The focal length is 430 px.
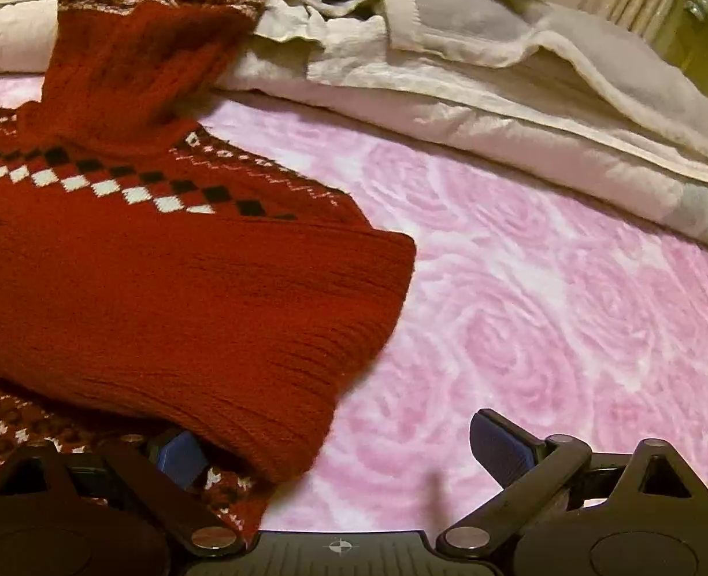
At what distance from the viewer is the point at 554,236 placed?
355mm

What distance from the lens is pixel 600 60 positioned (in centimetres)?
34.2

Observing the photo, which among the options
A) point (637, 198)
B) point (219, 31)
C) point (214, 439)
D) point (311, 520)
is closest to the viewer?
point (214, 439)

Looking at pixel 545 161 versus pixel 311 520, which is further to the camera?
pixel 545 161

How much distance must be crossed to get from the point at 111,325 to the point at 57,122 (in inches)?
7.52

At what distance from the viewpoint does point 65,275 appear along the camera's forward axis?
0.573ft

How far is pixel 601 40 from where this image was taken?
1.165 ft

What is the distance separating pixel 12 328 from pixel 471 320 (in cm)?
24.3

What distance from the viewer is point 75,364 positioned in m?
0.13

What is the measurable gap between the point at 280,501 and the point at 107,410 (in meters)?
0.07

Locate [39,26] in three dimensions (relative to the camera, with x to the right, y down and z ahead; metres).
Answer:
(-0.286, -0.247, 0.267)

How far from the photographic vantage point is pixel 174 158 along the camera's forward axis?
254mm

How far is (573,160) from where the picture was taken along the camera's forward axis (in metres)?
0.38

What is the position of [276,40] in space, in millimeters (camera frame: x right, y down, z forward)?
(-59, -195, 299)

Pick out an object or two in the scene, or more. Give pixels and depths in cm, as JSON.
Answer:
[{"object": "sweater", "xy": [139, 268], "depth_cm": 19.1}, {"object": "folded beige quilt", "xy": [515, 100], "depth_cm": 34.9}]

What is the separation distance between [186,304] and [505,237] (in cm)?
24.3

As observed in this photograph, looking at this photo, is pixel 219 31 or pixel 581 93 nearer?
pixel 219 31

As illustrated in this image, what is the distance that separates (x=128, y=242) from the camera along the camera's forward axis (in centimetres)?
20.0
